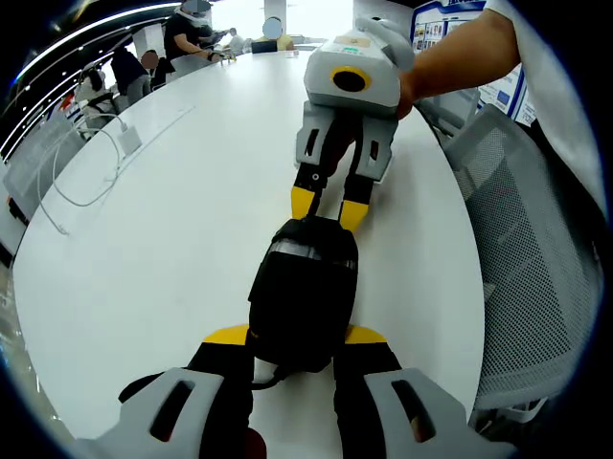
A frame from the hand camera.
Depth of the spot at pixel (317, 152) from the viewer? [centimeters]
Approximately 16.5 cm
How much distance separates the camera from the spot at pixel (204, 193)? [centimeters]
Approximately 22.3 cm
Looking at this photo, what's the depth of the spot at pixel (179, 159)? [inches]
Approximately 10.5 in
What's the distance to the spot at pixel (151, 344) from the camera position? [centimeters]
Approximately 12.5 cm
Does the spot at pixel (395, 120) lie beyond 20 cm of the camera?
No
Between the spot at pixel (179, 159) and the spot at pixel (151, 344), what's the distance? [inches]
Approximately 10.5 in
